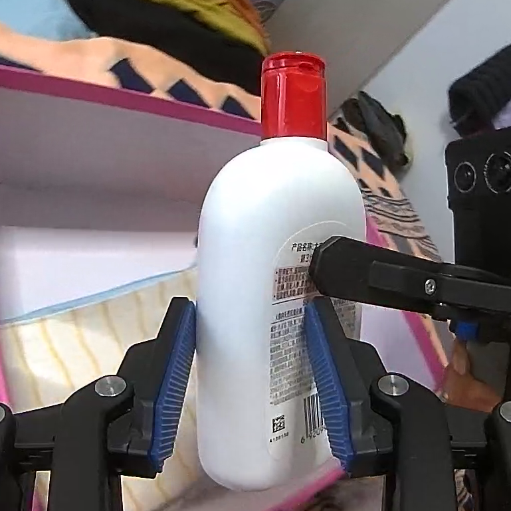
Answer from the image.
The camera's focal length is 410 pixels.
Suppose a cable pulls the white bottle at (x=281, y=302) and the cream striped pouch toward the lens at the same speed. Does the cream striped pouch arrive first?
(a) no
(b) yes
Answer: a
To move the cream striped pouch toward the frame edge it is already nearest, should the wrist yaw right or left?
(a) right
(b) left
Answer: a
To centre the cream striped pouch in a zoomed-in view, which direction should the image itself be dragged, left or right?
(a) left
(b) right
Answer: b
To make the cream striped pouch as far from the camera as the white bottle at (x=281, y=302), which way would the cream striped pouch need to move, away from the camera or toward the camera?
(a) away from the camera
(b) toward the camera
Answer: b
